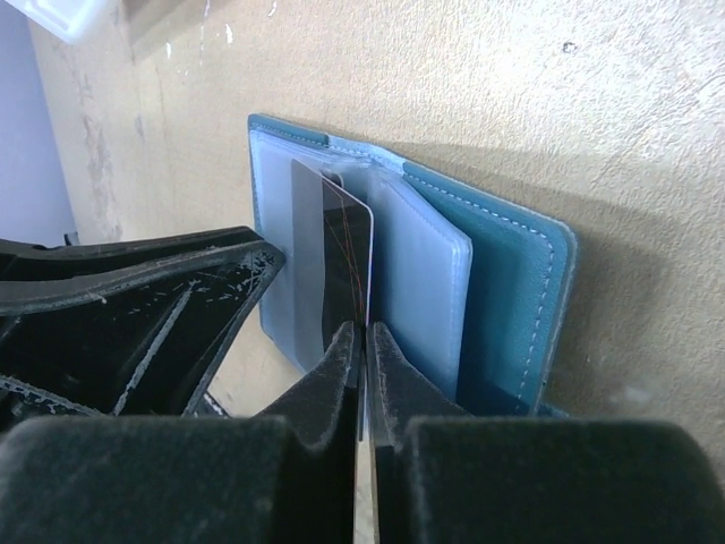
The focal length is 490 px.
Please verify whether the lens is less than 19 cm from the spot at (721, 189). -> yes
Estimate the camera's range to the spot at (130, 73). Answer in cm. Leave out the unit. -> 31
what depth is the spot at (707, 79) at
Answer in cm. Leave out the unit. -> 8
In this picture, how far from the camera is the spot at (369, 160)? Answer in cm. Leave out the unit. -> 15
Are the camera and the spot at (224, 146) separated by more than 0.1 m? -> yes
